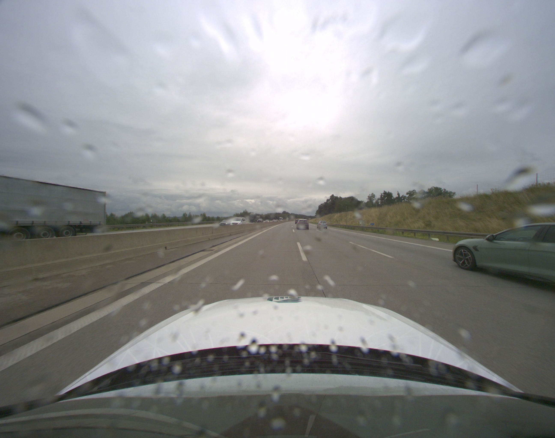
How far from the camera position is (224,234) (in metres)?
18.4

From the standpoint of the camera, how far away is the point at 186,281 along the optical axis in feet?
16.9

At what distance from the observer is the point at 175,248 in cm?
1062

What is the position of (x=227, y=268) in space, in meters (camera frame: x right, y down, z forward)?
(-1.66, 1.56, 6.40)

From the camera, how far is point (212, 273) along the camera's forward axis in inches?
233

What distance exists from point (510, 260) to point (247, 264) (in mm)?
7000

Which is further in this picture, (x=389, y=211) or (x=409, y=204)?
(x=389, y=211)

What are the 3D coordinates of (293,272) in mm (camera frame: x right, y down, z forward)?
(345, 1538, 5875)

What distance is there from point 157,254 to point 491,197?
27.2 metres

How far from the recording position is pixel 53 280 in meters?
5.10

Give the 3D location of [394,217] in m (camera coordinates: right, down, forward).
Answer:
(18.31, -0.01, 33.70)

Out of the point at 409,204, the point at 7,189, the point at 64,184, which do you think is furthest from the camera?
the point at 409,204

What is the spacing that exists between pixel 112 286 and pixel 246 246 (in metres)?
6.92

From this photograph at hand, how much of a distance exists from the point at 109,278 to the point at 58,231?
14.5 metres

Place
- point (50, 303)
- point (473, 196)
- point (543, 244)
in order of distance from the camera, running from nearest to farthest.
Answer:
point (50, 303)
point (543, 244)
point (473, 196)

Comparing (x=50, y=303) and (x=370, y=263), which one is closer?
(x=50, y=303)

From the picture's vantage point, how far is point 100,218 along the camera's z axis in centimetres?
1746

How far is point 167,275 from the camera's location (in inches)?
223

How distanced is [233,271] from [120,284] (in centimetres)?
270

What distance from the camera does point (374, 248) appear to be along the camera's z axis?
35.6 ft

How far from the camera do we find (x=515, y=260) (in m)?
4.88

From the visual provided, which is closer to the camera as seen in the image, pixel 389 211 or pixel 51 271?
pixel 51 271

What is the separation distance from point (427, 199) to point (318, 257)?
28.6 meters
